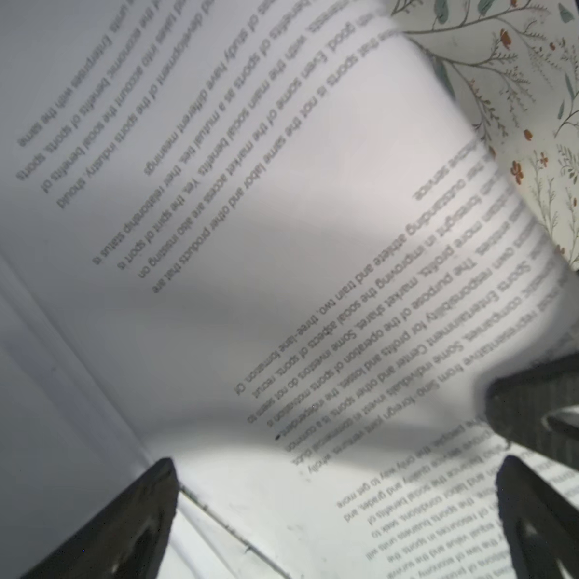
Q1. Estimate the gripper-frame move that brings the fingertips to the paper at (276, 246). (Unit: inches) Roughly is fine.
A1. 1 inch left, 2 inches up and 1 inch forward in the gripper frame.

